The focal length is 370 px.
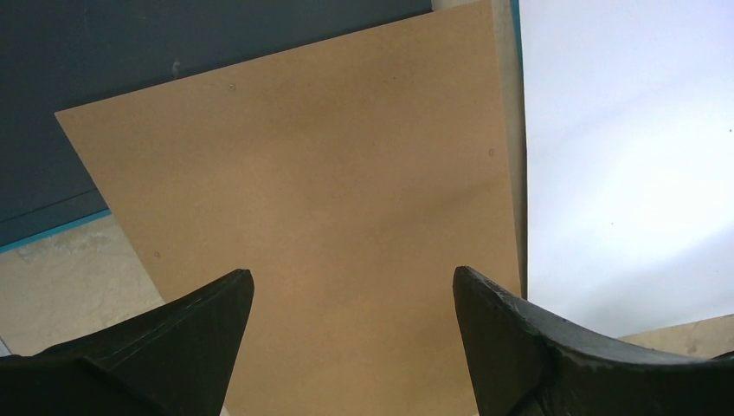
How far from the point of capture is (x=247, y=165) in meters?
0.274

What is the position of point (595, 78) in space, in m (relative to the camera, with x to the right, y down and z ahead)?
(0.205, -0.122, 0.337)

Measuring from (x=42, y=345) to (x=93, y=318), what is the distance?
1.96 inches

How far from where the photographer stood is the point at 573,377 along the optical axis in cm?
6.4

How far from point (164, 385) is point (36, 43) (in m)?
0.270

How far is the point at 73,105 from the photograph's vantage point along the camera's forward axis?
0.812 ft

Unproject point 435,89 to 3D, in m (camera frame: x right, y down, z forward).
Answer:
(0.047, -0.091, 0.278)

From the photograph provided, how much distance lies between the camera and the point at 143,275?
1.068ft

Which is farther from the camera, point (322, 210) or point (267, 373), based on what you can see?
point (267, 373)

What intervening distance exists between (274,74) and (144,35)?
8.6 cm

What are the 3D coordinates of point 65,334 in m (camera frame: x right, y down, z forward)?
(-0.275, 0.109, 0.329)

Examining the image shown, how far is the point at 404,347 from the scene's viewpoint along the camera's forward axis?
362 mm

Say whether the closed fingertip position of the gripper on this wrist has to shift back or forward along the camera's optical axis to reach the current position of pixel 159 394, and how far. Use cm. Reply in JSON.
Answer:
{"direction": "back", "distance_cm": 6.6}

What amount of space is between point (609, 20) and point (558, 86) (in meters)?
0.071

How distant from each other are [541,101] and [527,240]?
5.14 inches

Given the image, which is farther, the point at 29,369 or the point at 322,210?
the point at 322,210

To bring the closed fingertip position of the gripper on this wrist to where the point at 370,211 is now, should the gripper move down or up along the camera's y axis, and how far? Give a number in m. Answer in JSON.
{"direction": "up", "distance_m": 0.025}

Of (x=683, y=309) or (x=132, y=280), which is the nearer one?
(x=132, y=280)

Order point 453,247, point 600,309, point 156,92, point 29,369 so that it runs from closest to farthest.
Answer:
1. point 29,369
2. point 156,92
3. point 453,247
4. point 600,309

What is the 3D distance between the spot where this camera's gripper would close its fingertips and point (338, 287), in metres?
0.182

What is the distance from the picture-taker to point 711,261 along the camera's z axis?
1.331 ft

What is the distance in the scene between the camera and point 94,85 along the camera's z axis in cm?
24.6

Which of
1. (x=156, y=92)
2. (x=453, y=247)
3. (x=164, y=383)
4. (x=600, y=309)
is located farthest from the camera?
(x=600, y=309)

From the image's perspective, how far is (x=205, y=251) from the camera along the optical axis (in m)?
0.291

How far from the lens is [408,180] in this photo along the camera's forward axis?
0.984 ft

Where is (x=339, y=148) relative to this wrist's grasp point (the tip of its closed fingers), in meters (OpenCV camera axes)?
(-0.017, -0.072, 0.133)

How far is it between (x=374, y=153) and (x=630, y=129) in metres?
0.259
